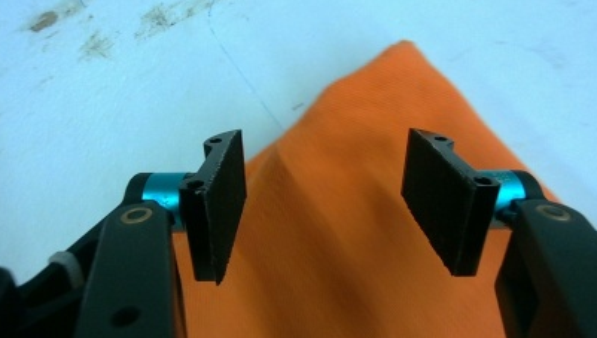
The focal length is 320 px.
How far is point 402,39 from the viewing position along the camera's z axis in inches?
5.83

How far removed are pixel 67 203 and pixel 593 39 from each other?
0.786ft

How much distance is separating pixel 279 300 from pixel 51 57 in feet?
0.581

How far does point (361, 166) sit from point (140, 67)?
122 mm

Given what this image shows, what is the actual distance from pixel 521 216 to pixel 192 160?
0.122 m

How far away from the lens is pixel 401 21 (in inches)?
6.01

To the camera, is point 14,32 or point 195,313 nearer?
point 195,313

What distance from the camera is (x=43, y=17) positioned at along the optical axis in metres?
0.187

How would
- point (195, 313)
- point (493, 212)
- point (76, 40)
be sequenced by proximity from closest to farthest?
1. point (493, 212)
2. point (195, 313)
3. point (76, 40)

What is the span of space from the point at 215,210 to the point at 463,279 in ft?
0.291

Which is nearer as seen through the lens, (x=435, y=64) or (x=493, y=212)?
(x=493, y=212)

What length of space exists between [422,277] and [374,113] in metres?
0.068

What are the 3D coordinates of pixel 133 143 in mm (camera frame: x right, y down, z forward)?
(-77, -12, 151)

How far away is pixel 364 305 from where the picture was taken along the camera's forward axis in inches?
4.49

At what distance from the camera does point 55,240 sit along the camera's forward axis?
0.461ft

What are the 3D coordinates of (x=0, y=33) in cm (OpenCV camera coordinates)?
(-17.1, -7.8, 18.7)

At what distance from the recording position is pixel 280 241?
0.127m

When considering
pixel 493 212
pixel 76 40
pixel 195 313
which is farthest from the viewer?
pixel 76 40

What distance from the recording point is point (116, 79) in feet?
0.540

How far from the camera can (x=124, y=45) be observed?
171 millimetres

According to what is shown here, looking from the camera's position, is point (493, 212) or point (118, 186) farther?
point (118, 186)

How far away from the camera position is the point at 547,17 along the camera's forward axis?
0.143 meters

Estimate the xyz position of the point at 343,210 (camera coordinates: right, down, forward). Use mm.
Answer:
(18, 16, 127)
